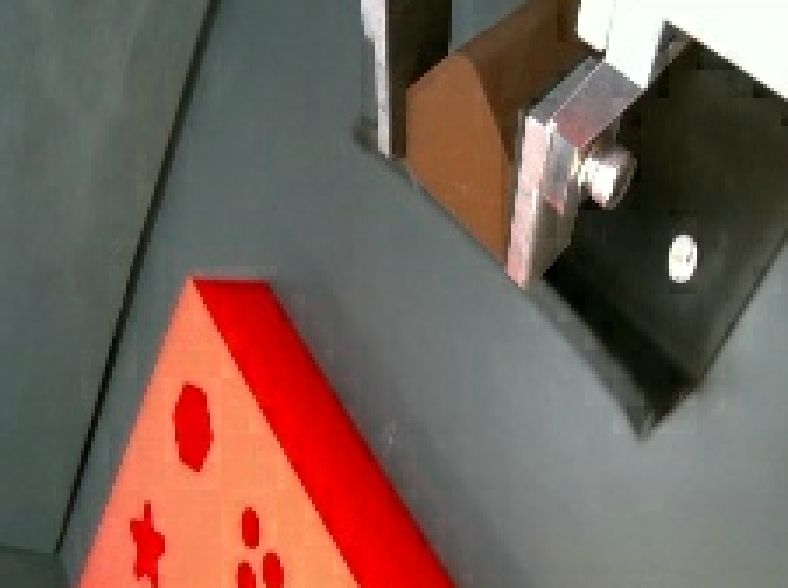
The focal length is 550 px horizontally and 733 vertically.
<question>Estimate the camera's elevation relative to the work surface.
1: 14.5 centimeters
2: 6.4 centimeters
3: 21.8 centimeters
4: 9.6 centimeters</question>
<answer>3</answer>
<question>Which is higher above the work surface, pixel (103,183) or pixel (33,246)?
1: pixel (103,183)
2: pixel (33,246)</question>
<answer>2</answer>
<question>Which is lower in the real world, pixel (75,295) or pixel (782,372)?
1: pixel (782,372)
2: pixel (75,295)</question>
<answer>1</answer>
